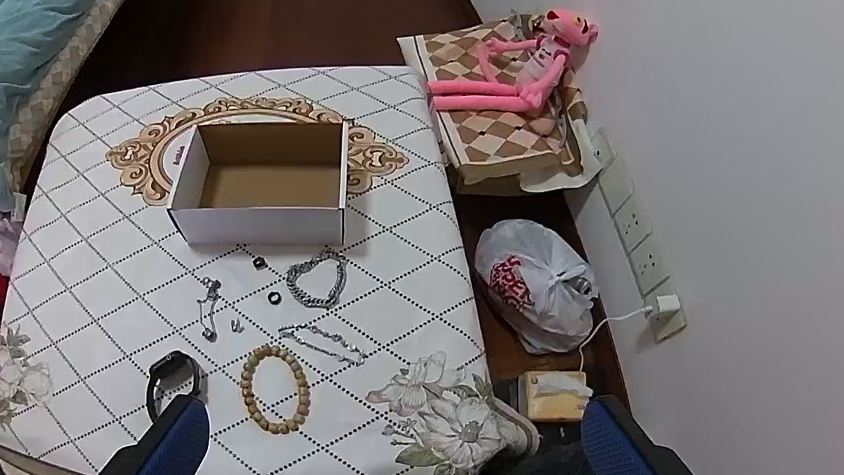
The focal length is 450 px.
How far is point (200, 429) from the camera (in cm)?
10.2
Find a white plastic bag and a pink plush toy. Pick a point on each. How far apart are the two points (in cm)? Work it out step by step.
White plastic bag: pixel (541, 284), depth ~ 79.0 cm
Pink plush toy: pixel (564, 29), depth ~ 77.5 cm
Offset in the image plane ~ 52.8 cm
Depth offset = 79.0 - 77.5 = 1.5 cm
Total distance = sqrt(offset in the image plane**2 + depth offset**2) = sqrt(52.8**2 + 1.5**2) = 52.8 cm
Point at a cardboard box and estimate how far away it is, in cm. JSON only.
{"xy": [248, 182], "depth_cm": 50.8}
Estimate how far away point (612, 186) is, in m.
0.816
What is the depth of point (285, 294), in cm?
45.1
